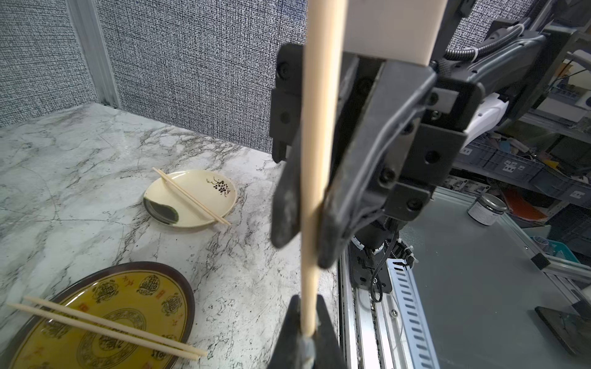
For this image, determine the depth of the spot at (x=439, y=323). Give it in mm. Approx. 327 millimeters.
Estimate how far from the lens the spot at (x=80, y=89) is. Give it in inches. Approx. 21.5 inches.
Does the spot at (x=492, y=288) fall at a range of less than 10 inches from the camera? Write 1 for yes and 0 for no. 0
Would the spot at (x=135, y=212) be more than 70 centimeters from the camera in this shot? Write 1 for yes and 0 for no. 0
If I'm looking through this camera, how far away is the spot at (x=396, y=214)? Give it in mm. Approx. 114 millimeters.
